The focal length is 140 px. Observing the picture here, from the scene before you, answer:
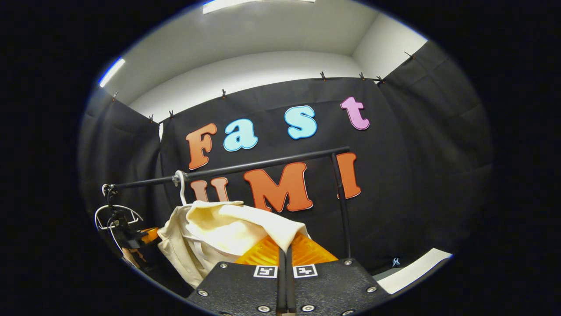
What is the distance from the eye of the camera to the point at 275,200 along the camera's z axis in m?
0.816

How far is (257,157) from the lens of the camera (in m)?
0.873

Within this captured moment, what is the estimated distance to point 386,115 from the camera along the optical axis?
2.866 feet

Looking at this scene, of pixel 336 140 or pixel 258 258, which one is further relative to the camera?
pixel 336 140

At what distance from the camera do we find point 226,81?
1.060 m

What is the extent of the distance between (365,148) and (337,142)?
8.92 inches

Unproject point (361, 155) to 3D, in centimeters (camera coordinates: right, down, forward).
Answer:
(54.6, -4.3, 84.1)

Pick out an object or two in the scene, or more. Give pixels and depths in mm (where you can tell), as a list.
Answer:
- hanger hook [182,192]
- rail [263,165]: 339 mm

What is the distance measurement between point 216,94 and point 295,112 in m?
0.758

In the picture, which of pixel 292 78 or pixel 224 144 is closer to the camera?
pixel 224 144

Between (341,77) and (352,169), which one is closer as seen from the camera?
(352,169)

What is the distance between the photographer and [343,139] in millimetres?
856

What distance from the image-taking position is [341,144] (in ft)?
2.795

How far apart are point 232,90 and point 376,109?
1.235 m

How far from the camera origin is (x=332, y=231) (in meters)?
0.791

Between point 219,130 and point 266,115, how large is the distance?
365 mm

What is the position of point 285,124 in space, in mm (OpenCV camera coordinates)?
(27, -273, 890)

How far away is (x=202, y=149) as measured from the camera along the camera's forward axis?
91.4 cm
